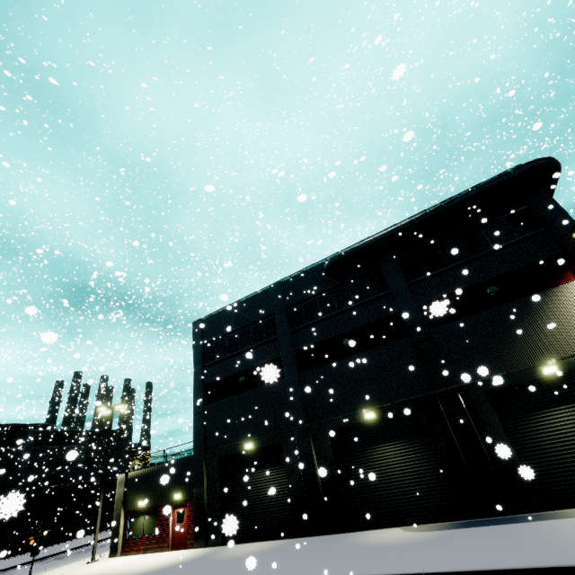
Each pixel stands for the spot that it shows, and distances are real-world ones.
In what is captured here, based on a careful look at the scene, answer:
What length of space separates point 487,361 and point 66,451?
62.7 m

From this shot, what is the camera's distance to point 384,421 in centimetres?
1509

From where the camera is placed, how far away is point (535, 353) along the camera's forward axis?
42.0 ft

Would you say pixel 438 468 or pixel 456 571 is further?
pixel 438 468

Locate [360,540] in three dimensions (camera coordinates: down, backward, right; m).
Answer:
(10.57, -12.02, 3.06)

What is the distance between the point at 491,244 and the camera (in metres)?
15.5

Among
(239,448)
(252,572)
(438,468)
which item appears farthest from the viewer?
(239,448)

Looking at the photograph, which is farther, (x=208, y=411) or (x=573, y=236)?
(x=208, y=411)

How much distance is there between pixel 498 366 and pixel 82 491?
63.3 meters

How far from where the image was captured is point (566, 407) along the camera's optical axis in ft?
39.1

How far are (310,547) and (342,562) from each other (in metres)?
3.25

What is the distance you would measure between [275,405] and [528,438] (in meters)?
12.5

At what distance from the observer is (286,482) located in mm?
16375

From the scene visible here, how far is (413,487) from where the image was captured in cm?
1341

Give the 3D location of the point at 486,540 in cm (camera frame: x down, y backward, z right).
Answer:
(816, -927, 642)

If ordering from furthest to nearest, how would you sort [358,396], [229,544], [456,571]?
[358,396] → [456,571] → [229,544]

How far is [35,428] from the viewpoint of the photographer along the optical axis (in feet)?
152

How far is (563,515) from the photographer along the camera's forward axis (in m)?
10.0

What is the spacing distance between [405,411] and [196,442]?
17.0 metres

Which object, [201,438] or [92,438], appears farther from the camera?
[92,438]

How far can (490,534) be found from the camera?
974 centimetres

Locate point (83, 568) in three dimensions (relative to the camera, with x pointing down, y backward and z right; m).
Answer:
(17.81, -18.23, -12.96)

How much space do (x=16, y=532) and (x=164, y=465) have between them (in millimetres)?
34706
